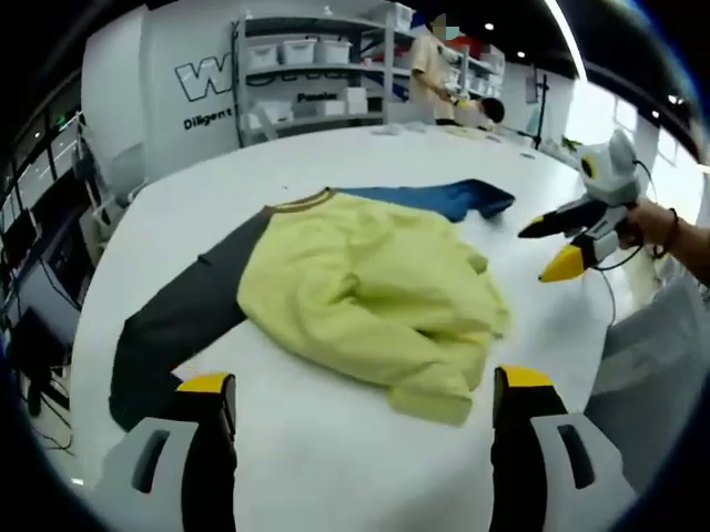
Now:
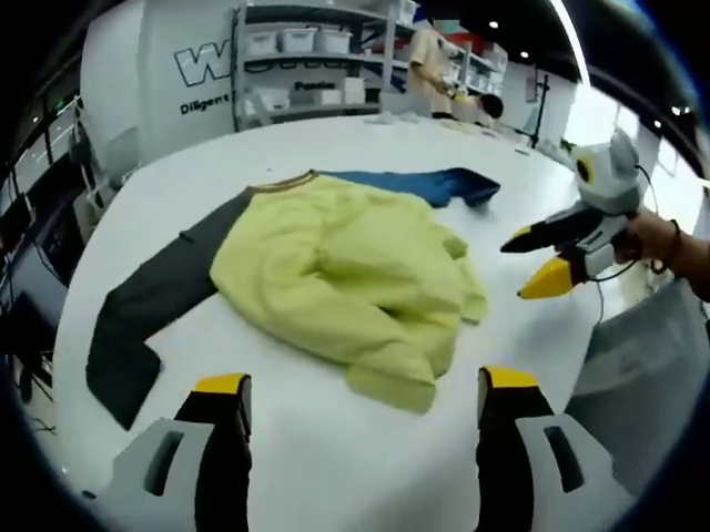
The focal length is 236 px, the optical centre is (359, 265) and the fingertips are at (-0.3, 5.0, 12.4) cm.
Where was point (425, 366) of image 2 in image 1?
[463, 383]
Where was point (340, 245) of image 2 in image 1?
[370, 269]
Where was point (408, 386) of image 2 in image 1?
[447, 402]
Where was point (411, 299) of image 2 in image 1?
[447, 322]
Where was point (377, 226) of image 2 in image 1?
[406, 248]
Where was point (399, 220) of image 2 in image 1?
[425, 240]
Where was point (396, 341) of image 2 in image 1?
[436, 362]
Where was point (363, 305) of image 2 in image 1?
[401, 329]
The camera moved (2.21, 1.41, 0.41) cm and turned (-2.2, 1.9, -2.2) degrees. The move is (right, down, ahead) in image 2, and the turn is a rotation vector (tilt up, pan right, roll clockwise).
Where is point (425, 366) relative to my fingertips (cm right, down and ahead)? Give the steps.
Match in image 1: (463, 383)
Lens distortion: too large to triangulate
Estimated depth ≈ 14.7 cm
Right of the camera ≈ 4.6 cm
Down from the camera ≈ 7.0 cm
Offset = (right, down, depth) - fingertips = (4.6, 7.0, 14.7) - (-0.3, 5.0, 12.4) = (4.9, 2.0, 2.3) cm
Between the fingers? no
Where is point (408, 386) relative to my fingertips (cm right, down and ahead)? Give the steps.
Match in image 1: (447, 402)
Lens distortion: too large to triangulate
Estimated depth ≈ 14.3 cm
Right of the camera ≈ 3.3 cm
Down from the camera ≈ 8.3 cm
Offset = (right, down, depth) - fingertips = (3.3, 8.3, 14.3) - (-0.3, 5.0, 12.4) = (3.6, 3.3, 1.9) cm
Between the fingers? no
